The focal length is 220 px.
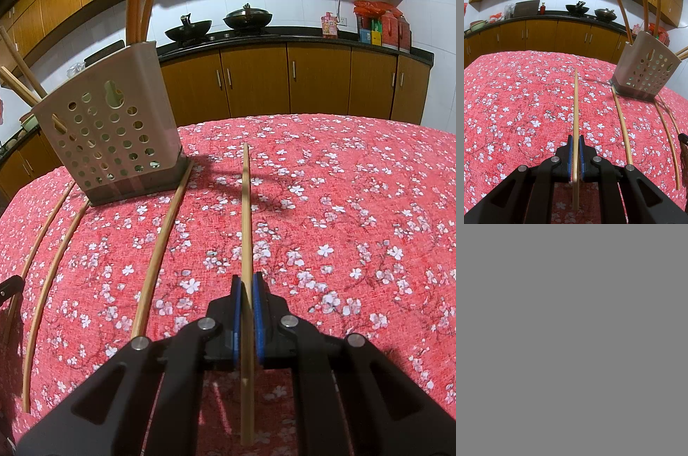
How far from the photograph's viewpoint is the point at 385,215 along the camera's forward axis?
0.463ft

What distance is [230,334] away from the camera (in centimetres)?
7.0

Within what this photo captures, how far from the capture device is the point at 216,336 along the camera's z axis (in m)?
0.07

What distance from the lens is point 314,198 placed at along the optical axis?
0.548 ft

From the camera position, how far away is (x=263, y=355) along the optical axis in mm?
61

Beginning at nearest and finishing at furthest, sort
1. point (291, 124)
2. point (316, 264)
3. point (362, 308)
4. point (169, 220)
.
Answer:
1. point (362, 308)
2. point (316, 264)
3. point (169, 220)
4. point (291, 124)

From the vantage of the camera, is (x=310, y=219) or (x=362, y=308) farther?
(x=310, y=219)

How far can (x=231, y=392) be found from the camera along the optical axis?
8.9 cm

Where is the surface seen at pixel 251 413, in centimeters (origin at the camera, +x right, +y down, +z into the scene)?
(0.9, 9.5, 7.9)

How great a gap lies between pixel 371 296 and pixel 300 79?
133.1cm

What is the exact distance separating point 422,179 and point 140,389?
0.935ft

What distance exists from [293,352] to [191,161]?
21.6 cm

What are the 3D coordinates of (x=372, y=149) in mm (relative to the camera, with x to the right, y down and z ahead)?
(174, -97, 206)

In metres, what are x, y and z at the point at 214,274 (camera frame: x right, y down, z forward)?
(-0.009, 0.030, 0.139)

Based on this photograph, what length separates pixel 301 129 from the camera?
0.832 feet

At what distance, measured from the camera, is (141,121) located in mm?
154

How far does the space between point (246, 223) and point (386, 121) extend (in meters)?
0.32

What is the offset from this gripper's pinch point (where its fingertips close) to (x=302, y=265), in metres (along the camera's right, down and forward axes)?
(0.036, -0.013, 0.002)

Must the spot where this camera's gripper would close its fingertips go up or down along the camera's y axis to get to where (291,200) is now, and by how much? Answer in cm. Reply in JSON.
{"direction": "up", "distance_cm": 5.9}

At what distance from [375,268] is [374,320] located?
0.04m

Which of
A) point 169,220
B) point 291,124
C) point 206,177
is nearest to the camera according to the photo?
point 169,220

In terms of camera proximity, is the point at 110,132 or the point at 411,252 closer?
the point at 411,252

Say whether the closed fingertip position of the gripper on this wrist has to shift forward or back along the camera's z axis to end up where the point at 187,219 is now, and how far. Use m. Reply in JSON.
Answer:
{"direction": "forward", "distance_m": 0.048}

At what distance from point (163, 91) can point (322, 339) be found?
0.22m

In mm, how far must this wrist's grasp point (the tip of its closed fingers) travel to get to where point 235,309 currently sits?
45

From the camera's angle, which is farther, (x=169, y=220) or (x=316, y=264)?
(x=169, y=220)

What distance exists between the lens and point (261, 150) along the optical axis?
0.23 meters
